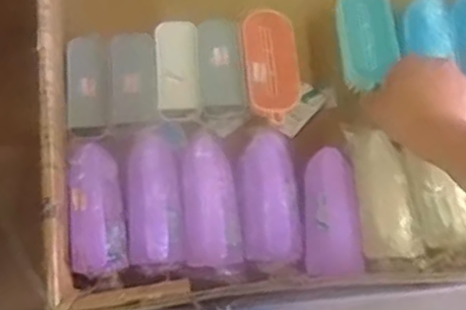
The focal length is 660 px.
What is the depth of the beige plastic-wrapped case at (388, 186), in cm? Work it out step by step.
Edges: (373, 129), (395, 258)
Real span ~ 13.4 cm
Apparent span = sqrt((395 - 373)**2 + (258 - 129)**2) = 131 px
Depth = focal length * real span / apparent span = 660 * 13.4 / 131 = 67.5 cm
